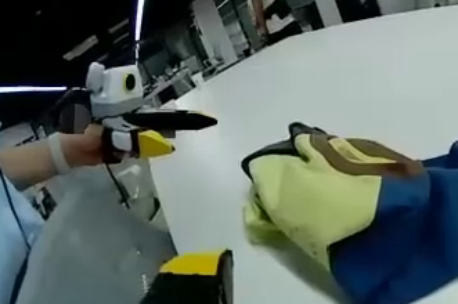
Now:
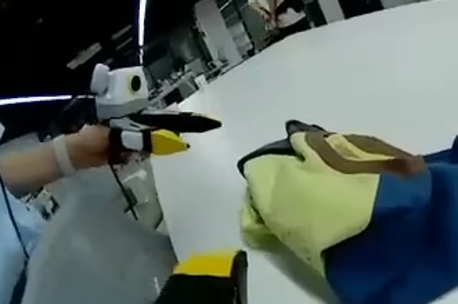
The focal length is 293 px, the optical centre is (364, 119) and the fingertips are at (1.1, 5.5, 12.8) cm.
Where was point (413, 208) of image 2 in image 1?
[411, 207]
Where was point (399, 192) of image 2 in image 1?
[398, 193]
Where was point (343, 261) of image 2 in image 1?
[347, 256]
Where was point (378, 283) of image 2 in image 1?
[379, 277]
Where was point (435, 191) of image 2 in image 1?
[432, 193]
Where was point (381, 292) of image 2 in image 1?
[382, 285]
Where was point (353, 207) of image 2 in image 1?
[357, 206]
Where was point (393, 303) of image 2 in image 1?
[393, 295]
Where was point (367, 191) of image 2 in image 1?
[370, 191]
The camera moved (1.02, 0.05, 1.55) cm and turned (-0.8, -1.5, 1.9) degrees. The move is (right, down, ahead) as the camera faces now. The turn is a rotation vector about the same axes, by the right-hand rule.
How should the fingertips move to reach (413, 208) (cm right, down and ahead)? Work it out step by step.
In image 1: (411, 207)
Lens distortion: small
With the camera's turn undone = (411, 207) rotated by (0.8, 1.5, -1.9) degrees = (422, 201)
Parallax in x = 422 - 413 = 9 px, too small to triangulate
Depth by eye ~ 20.3 cm
Right of the camera ~ 3.5 cm
Down from the camera ~ 6.5 cm
From the fingertips = (right, down, depth) - fingertips = (3.5, 6.5, 20.3) - (1.1, 5.5, 12.8) = (2.4, 1.0, 7.5) cm
Is that point where the fingertips would close? no
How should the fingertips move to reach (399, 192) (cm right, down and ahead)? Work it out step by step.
In image 1: (398, 193)
Lens distortion: small
With the camera's turn undone = (398, 193) rotated by (0.8, 1.5, -1.9) degrees = (408, 188)
Parallax in x = 408 - 399 = 9 px, too small to triangulate
Depth by eye ~ 21.3 cm
Right of the camera ~ 2.6 cm
Down from the camera ~ 5.5 cm
From the fingertips = (right, down, depth) - fingertips = (2.6, 5.5, 21.3) - (1.1, 5.5, 12.8) = (1.5, 0.0, 8.5) cm
Is that point where the fingertips would close? no
